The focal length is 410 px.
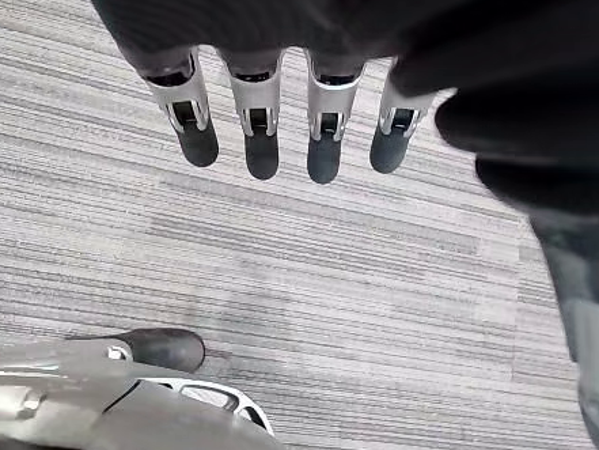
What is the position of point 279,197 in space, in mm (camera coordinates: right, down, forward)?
(-29, -39, 609)

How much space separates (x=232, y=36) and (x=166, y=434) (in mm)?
141

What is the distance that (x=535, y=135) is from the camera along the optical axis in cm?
6.2

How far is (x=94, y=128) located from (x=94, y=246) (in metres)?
0.160

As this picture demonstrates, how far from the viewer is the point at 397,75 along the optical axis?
80 mm

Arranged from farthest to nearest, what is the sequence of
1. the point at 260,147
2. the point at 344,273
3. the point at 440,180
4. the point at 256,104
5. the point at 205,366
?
the point at 440,180 > the point at 344,273 > the point at 205,366 > the point at 260,147 > the point at 256,104

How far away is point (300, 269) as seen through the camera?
59.6 cm

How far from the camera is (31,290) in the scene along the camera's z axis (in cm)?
52.7

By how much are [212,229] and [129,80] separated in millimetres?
231

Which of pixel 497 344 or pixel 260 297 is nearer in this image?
pixel 260 297

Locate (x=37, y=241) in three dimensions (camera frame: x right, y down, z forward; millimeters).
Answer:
(-335, 22, 539)

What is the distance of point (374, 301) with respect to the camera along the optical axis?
608mm

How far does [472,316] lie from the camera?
0.633 m

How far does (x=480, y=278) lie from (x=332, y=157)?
560 mm

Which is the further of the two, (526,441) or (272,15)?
(526,441)

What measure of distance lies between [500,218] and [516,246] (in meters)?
0.054

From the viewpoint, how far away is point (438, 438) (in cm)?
59.1

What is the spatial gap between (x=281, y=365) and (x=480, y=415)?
0.325m

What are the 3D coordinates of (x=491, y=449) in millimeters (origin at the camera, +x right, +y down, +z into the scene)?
(299, 349, 603)

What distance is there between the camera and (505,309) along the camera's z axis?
0.645 metres

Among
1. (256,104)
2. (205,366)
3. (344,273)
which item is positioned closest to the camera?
(256,104)

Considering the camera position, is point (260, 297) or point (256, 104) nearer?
point (256, 104)

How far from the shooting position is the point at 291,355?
0.572 meters
